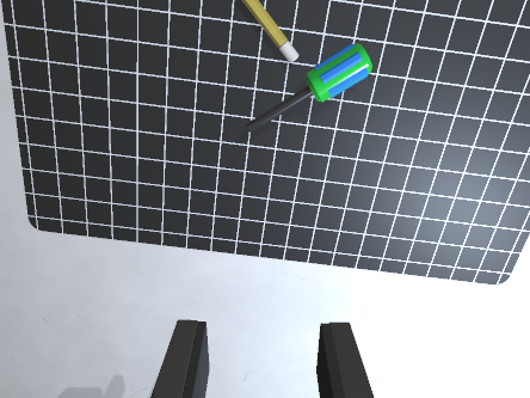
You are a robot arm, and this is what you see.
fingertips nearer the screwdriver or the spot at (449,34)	the screwdriver
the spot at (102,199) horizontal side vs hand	left
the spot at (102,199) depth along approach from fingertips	0.240 m
